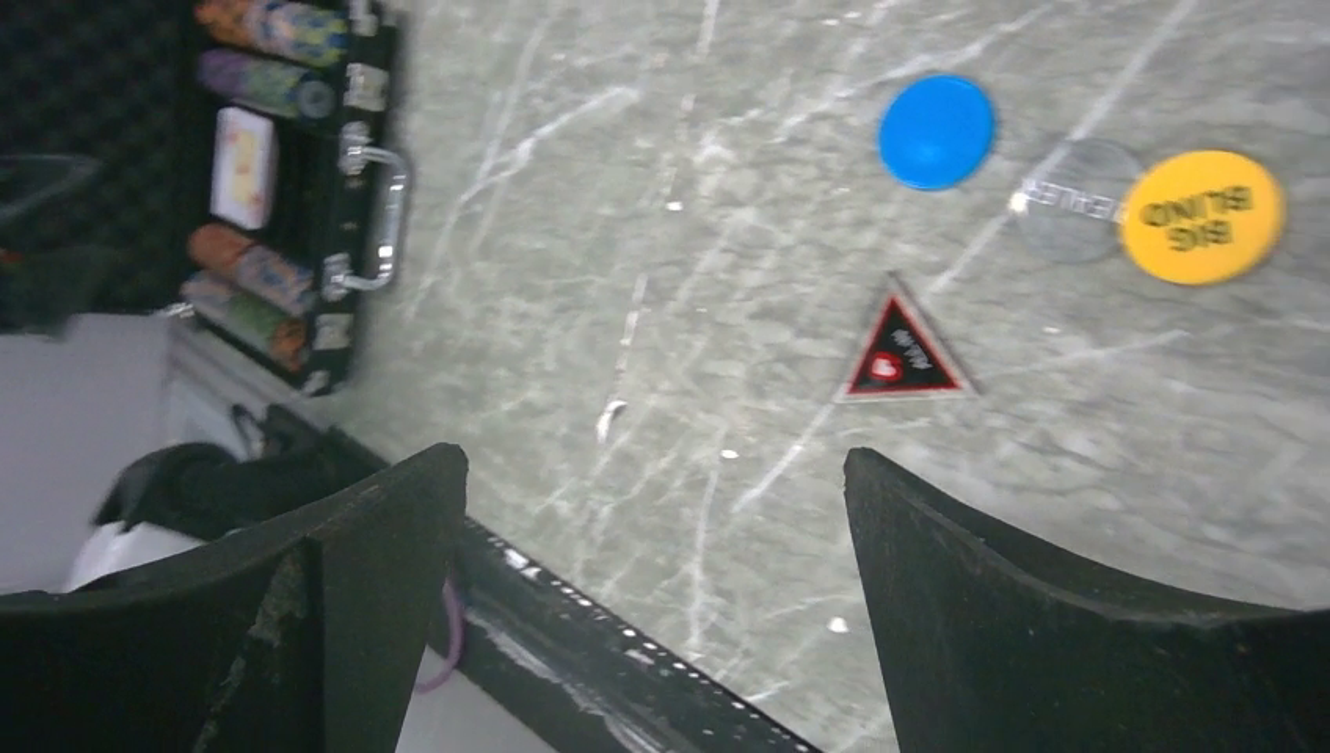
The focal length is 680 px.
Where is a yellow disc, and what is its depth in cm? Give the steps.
Position in the image: (1203, 218)
Edges: (1200, 151), (1200, 284)
Size in pixels = 284 - 151 = 133 px
True size: about 5.1 cm
Distance = focal length * true size / size in pixels = 680 * 5.1 / 133 = 26.1 cm
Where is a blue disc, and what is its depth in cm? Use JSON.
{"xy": [937, 132], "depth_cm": 30.6}
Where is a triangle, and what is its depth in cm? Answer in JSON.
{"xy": [899, 353], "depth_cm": 32.7}
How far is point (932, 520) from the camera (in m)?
0.098
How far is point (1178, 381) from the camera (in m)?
0.272
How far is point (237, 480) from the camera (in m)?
0.486
